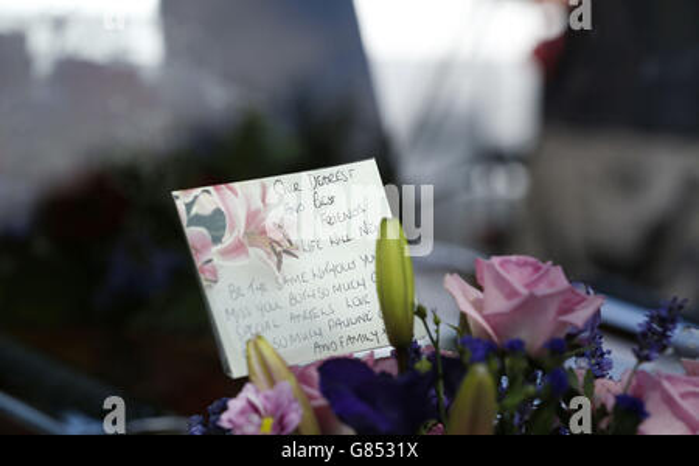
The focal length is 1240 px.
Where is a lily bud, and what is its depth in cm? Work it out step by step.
Position in the image: (395, 283)
Endpoints: (389, 219), (401, 347)
Size in pixels = √((401 - 389)² + (347 - 219)²) = 129 px
Physical size ≈ 5.7 cm
Depth = focal length · physical size / size in pixels = 1240 · 5.7 / 129 = 54.8 cm
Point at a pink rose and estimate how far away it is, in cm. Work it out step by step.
Position in the image: (521, 302)
Endpoints: (445, 286), (598, 309)
Size in pixels = √((598 - 445)² + (309 - 286)²) = 155 px
Physical size ≈ 6.9 cm
Depth = focal length · physical size / size in pixels = 1240 · 6.9 / 155 = 55.2 cm
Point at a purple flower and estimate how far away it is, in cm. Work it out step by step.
Position in the image: (376, 398)
Endpoints: (320, 382), (435, 413)
Size in pixels = √((435 - 320)² + (413 - 382)²) = 119 px
Physical size ≈ 5.0 cm
Depth = focal length · physical size / size in pixels = 1240 · 5.0 / 119 = 52.1 cm
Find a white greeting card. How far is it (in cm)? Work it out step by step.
Position in the image: (291, 261)
Endpoints: (182, 222), (376, 294)
Size in pixels = √((376 - 182)² + (294 - 222)²) = 207 px
Physical size ≈ 10.0 cm
Depth = focal length · physical size / size in pixels = 1240 · 10.0 / 207 = 59.9 cm
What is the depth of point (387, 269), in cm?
55.2
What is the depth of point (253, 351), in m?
0.547
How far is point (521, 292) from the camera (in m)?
0.545
